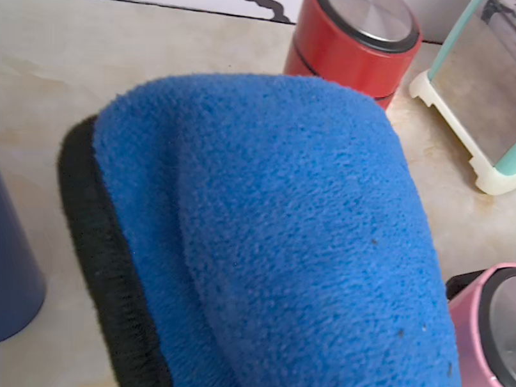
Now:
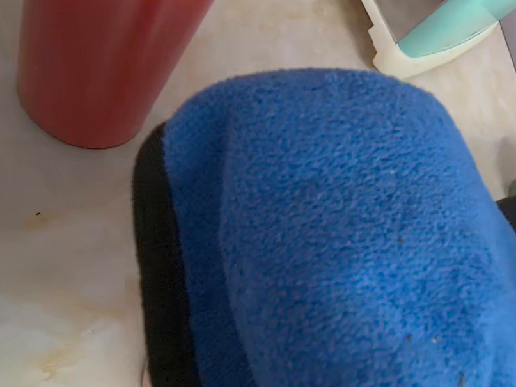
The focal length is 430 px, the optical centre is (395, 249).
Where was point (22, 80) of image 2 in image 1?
hidden
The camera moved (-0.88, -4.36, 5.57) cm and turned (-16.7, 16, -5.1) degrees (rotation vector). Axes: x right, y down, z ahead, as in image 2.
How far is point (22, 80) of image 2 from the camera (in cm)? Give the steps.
In image 1: hidden, so can't triangulate
Depth ≈ 22.9 cm
